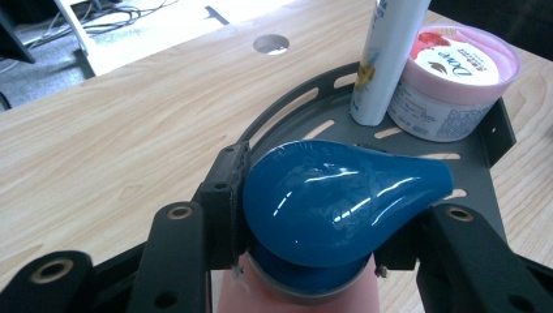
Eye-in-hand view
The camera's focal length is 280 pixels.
What distance separates the pink jar @ <457, 78> from the camera? Tell me briefly. Roughly 22.9 cm from the viewpoint.
depth of the dark rack @ <487, 131> relative to the white tube @ <384, 59>, how much more
Tell me briefly. Approximately 3.8 cm.
Does the spot at pixel <223, 254> lie beyond 4 cm of the camera? Yes or no? Yes.
What's the camera depth reading for the spot at pixel <150, 132>? Answer in a sentence. It's 29.5 cm away.
Which sits further from the lens, the spot at pixel <145, 20> or the spot at pixel <209, 128>? Tell me briefly. The spot at pixel <145, 20>.
Is the spot at pixel <444, 176> nearer to the camera than the spot at pixel <425, 42>, or the other way round? Answer in a sentence. It's the spot at pixel <444, 176>.
Are the camera and the spot at pixel <93, 157> less than 50 cm apart? Yes or no? Yes.
